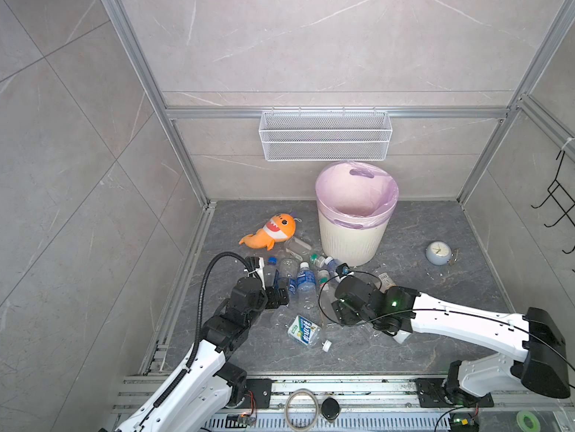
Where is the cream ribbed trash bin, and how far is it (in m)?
(353, 246), 0.888 m
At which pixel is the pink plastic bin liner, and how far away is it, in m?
(355, 194), 1.014 m
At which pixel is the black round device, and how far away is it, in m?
(330, 408), 0.646 m
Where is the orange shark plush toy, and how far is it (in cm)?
(280, 227), 102.1 cm
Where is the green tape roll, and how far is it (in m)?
(521, 415), 0.715 m
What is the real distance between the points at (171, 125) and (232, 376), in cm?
83.4
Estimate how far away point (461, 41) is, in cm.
78.5
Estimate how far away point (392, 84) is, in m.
0.871
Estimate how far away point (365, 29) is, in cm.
75.2
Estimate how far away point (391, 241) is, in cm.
109.0
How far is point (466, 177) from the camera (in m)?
1.176
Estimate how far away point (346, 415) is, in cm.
72.2
